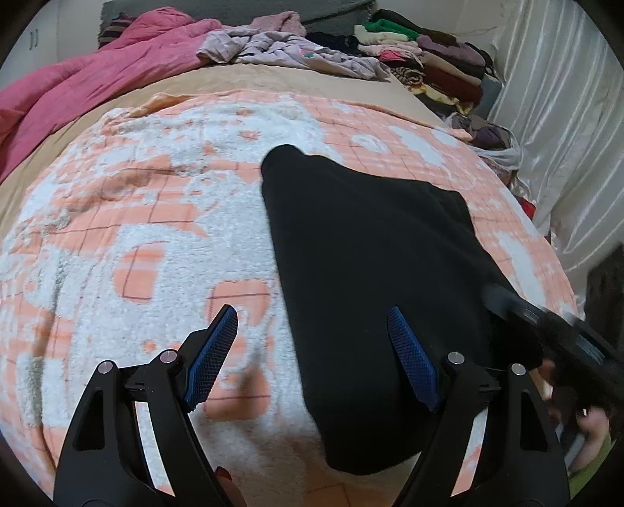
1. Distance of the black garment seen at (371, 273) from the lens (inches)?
7 in.
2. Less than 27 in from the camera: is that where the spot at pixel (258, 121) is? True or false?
True.
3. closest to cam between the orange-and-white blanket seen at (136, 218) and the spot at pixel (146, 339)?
The spot at pixel (146, 339).
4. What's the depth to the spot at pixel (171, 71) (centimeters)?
50 cm.
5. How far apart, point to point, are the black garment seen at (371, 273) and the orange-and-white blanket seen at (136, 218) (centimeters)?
22 cm.
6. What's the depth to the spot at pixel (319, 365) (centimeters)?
14 cm.
